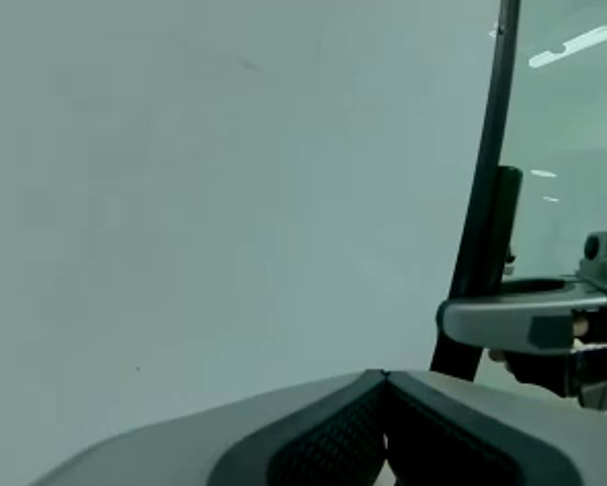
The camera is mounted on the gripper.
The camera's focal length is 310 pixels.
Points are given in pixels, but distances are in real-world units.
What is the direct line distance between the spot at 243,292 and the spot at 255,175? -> 5.0 cm
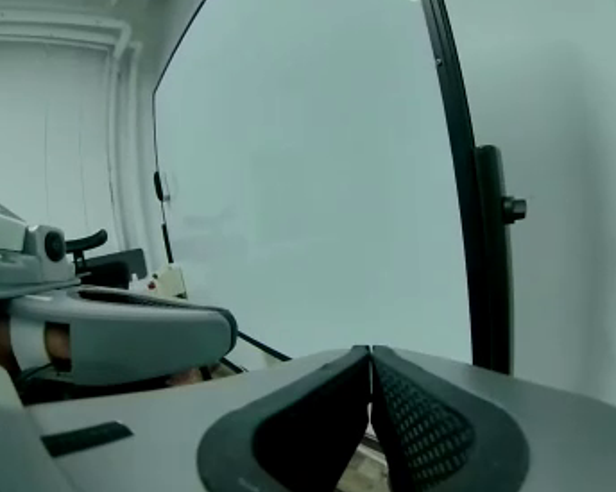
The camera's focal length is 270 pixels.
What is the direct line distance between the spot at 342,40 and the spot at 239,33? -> 30.3 cm
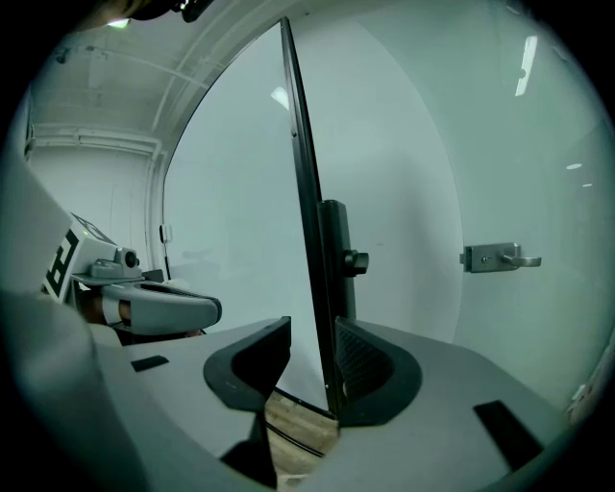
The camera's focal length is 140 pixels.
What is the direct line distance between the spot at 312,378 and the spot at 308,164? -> 27.4 cm
